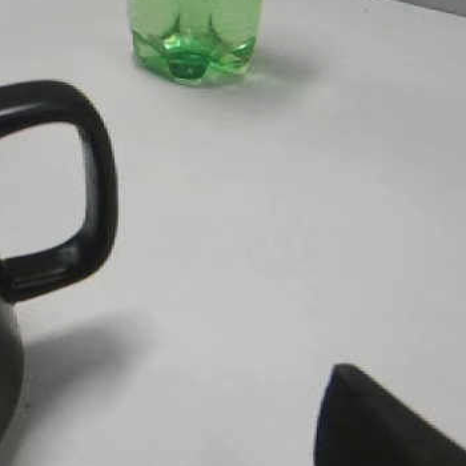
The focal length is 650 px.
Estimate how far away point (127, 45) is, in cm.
34.0
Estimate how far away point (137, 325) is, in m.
0.191
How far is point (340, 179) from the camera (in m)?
0.249
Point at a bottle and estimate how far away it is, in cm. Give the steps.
Location: (192, 37)
Opposite edges: (133, 37), (254, 37)
Apparent size = 254 − 133 = 121 px
Actual size ≈ 5.7 cm
Depth = focal length × actual size / apparent size = 650 × 5.7 / 121 = 30.6 cm
